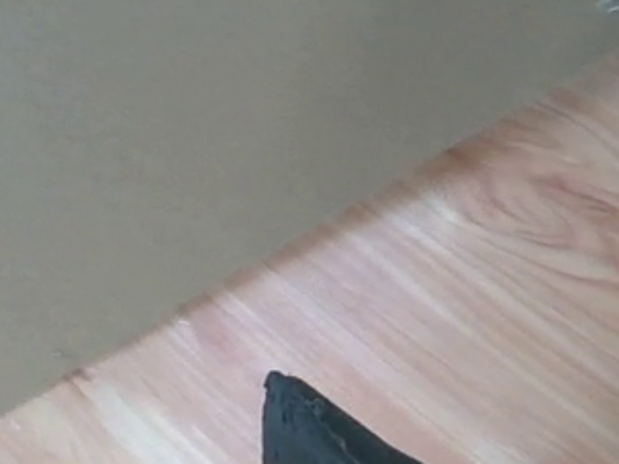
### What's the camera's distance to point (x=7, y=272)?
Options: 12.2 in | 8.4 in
12.2 in

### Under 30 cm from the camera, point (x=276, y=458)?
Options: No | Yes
Yes

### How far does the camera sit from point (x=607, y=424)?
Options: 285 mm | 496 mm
285 mm

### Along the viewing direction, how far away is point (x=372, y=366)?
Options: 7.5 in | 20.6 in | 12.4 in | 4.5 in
12.4 in

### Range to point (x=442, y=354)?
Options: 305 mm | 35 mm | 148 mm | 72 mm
305 mm

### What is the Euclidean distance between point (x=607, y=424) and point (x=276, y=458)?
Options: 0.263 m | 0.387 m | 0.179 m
0.179 m

